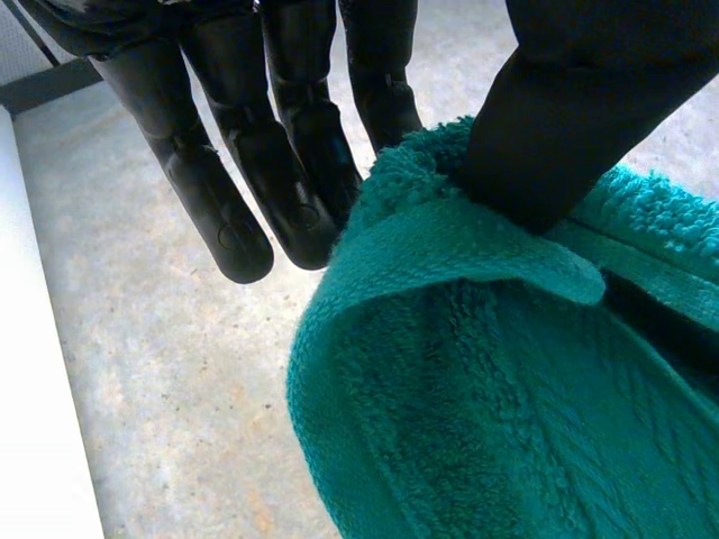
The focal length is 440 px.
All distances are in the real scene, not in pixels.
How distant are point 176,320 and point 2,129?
72.8 cm

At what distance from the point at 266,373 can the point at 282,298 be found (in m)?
0.145

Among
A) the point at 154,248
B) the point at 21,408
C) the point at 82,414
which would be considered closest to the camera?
the point at 21,408

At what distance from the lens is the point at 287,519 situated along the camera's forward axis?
0.656m

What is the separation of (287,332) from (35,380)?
41.3 centimetres

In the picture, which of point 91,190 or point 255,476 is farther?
point 91,190

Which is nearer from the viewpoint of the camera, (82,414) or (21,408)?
(21,408)

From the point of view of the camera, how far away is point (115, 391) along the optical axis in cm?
77.7

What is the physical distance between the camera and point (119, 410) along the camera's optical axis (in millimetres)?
759

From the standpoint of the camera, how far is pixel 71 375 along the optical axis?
79.9cm

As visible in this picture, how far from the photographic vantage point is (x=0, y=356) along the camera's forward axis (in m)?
0.669

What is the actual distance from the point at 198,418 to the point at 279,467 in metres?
0.165

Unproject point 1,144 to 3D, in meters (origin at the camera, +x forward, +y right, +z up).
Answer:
(1.036, -0.850, 0.306)

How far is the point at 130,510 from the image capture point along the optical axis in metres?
0.681

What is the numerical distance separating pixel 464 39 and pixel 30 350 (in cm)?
120.3

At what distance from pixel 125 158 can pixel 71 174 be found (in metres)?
0.133

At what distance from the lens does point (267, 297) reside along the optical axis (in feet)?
2.754

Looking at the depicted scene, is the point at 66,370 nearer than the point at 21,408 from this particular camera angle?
No

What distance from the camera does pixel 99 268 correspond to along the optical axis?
0.908m

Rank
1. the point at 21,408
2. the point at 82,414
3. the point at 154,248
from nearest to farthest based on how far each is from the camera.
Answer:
the point at 21,408, the point at 82,414, the point at 154,248

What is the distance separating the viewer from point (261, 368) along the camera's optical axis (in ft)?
2.536

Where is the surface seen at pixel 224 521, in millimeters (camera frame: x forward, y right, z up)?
(661, -206, -376)

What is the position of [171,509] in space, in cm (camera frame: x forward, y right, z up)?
(67.7, -29.3, -36.6)
